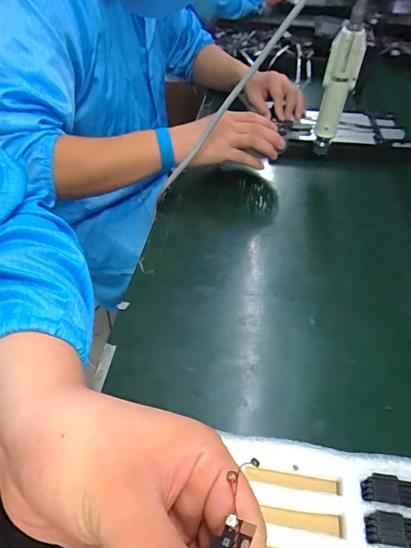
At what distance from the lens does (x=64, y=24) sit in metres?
0.53

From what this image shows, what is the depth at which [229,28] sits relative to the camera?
1351 mm

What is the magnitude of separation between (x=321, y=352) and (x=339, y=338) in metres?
0.04

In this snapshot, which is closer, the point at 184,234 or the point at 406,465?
the point at 406,465

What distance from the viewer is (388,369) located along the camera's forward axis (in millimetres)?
426

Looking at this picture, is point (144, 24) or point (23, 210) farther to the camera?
point (144, 24)

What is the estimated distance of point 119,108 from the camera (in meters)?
0.70

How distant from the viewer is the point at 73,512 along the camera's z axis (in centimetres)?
14.5

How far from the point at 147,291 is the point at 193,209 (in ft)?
0.63

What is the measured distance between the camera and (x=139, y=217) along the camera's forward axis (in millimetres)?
792

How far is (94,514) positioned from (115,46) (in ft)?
2.15

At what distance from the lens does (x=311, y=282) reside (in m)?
0.51

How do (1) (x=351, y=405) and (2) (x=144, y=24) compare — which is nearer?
(1) (x=351, y=405)

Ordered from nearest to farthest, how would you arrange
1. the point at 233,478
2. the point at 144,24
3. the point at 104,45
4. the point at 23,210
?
the point at 233,478
the point at 23,210
the point at 104,45
the point at 144,24

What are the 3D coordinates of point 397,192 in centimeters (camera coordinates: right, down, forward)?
(30.4, -12.9, 63.8)

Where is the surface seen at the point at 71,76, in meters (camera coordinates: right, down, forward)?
(-0.189, -0.277, 0.561)

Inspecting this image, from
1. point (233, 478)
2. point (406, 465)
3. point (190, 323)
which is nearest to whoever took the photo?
point (233, 478)

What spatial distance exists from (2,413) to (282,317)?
12.88 inches

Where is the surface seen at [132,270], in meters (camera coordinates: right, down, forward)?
(-0.149, -0.007, 0.804)

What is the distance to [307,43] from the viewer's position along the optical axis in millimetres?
1320

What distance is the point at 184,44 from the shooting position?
0.88m

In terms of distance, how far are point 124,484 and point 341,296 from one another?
1.322 feet

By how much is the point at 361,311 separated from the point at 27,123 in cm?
48.8
